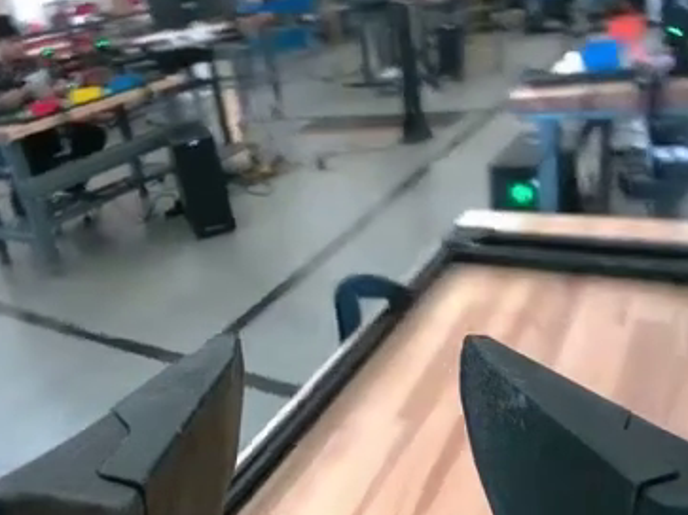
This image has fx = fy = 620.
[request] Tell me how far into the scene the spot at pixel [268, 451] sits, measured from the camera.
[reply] 0.56 m.
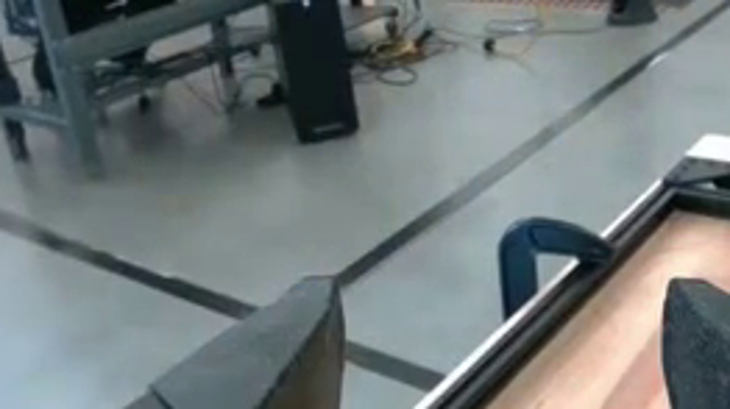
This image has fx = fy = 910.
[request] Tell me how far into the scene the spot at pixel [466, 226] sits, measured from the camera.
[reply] 2.81 m.
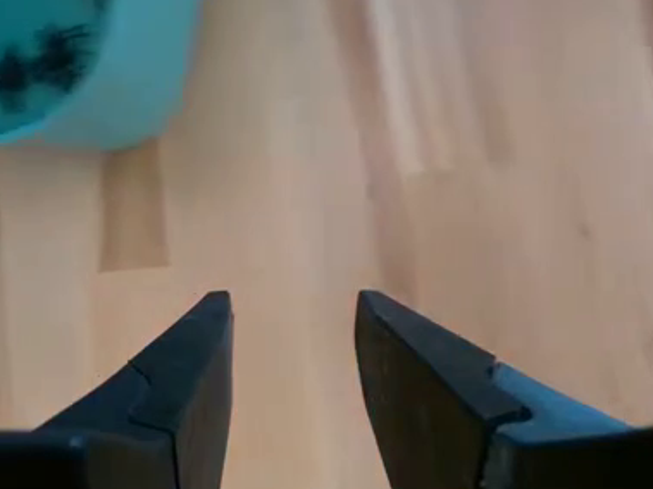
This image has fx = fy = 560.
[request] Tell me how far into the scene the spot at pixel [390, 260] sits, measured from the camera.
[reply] 0.21 m.
